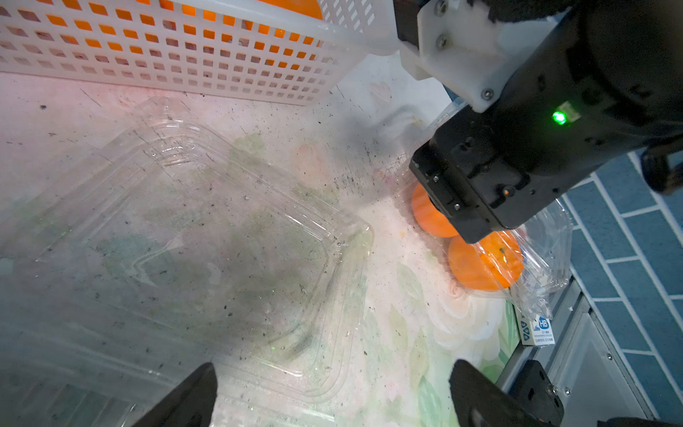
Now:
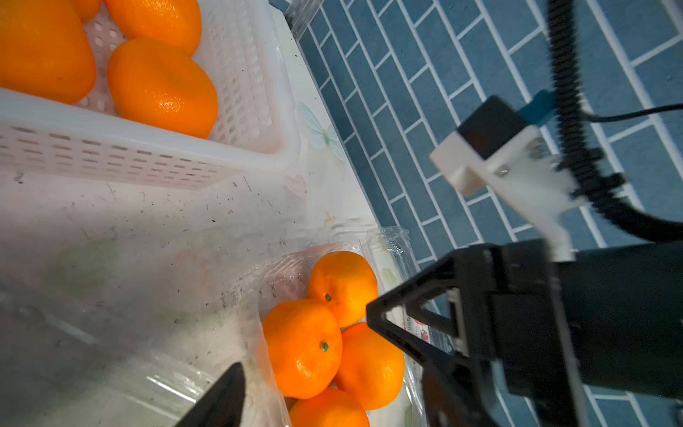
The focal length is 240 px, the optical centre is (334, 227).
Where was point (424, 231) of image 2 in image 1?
hidden
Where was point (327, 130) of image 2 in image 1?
hidden
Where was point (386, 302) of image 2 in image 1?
moved
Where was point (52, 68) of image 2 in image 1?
out of view
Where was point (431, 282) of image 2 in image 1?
moved
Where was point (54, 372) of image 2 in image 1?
[246, 214]
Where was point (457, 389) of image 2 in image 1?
on the gripper
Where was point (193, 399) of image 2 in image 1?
[328, 247]
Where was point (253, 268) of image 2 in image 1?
[355, 161]
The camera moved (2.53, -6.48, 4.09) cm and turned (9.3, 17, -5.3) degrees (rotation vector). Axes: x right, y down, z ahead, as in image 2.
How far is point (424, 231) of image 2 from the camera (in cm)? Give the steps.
In image 1: hidden, so can't triangulate
Depth ≈ 45.4 cm
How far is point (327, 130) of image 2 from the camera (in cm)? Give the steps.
In image 1: hidden, so can't triangulate
Depth ≈ 42.2 cm
